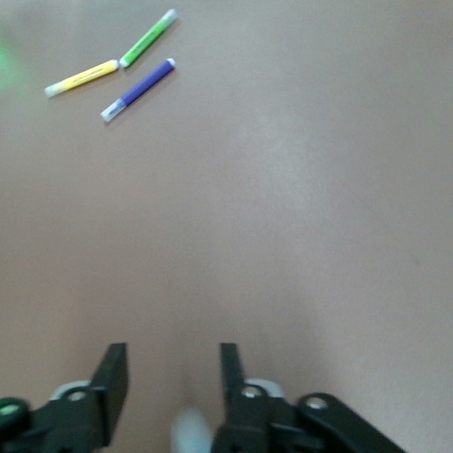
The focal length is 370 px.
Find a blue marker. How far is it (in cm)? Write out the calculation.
Pixel: (168, 65)
Edges: (103, 118), (174, 60)
Size in pixels = sqrt((174 - 103)^2 + (118 - 60)^2) = 92 px
Real size ≈ 13.4 cm
Distance = focal length * real size / size in pixels = 370 * 13.4 / 92 = 53.9 cm
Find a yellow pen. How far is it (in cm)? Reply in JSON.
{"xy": [111, 65], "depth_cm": 58.2}
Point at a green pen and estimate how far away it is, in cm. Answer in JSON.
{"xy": [161, 25], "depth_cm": 59.3}
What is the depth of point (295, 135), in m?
0.401
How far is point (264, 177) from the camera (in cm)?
38.5
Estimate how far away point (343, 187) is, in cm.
35.0
